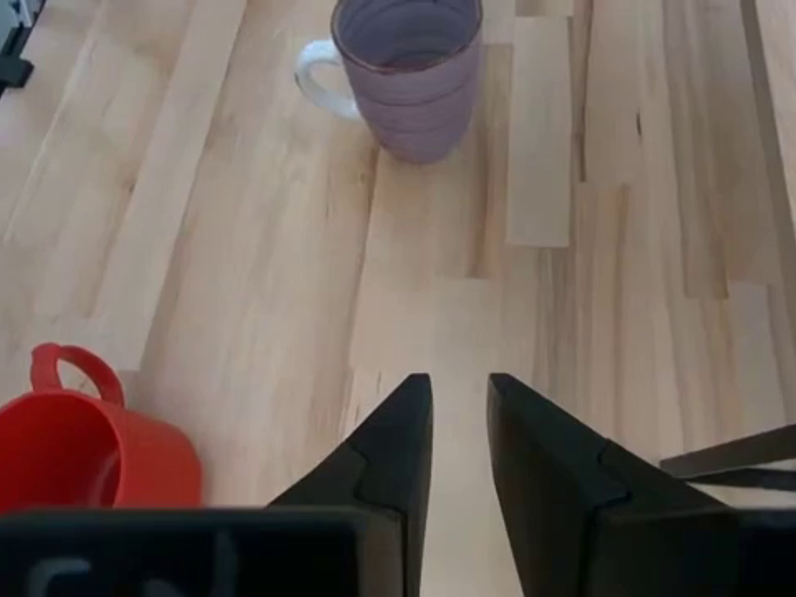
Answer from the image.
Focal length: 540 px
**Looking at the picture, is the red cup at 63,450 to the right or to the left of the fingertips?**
left

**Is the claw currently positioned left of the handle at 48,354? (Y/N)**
N

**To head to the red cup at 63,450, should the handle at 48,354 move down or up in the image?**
down

